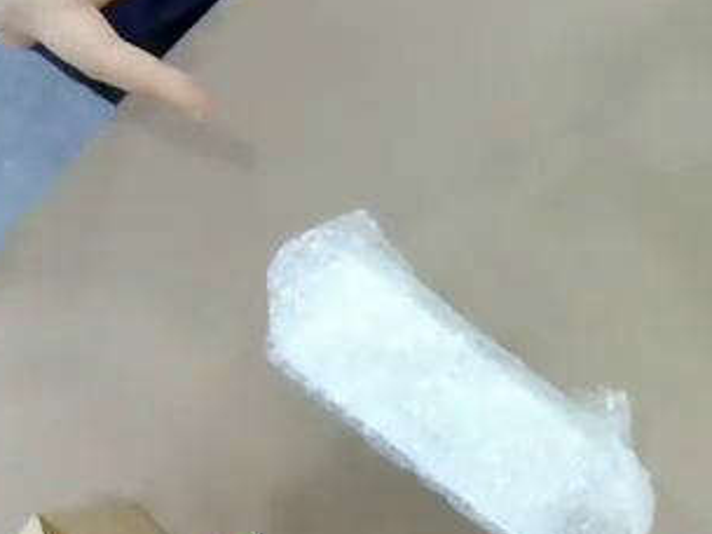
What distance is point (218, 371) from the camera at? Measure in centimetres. ~41.0cm.
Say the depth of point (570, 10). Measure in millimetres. ~416mm.
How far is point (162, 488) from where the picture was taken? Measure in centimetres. ~40.4cm.
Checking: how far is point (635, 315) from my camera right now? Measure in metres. ~0.381m.
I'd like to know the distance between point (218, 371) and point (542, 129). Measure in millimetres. ~197mm.
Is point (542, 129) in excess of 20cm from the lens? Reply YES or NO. YES.
